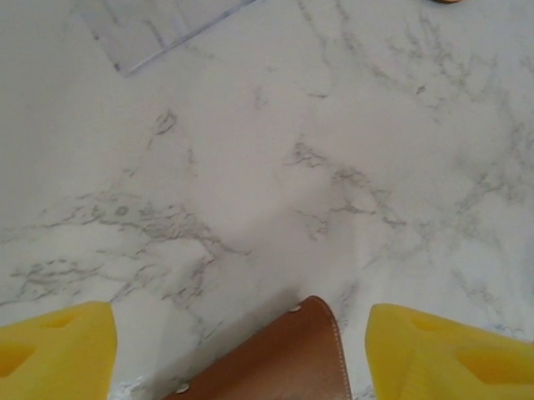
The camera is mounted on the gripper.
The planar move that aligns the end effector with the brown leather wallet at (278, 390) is 1.8cm right and 10.7cm down.
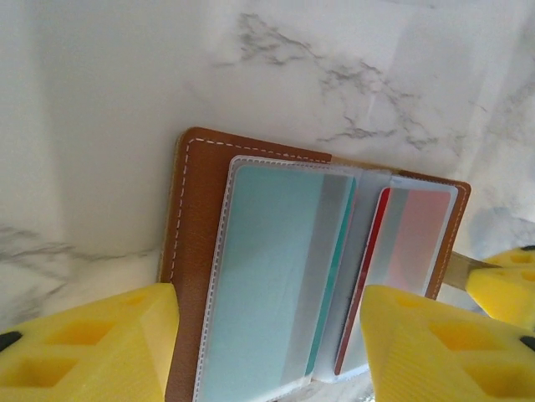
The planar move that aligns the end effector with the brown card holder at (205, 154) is 1.8cm left and 4.0cm up.
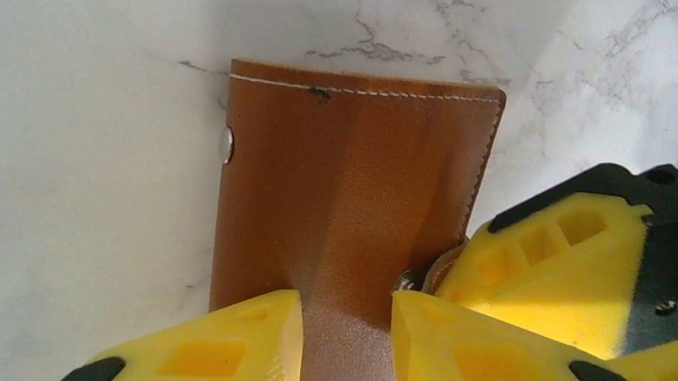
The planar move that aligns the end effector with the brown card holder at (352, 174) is 0.1cm right and 2.6cm up.
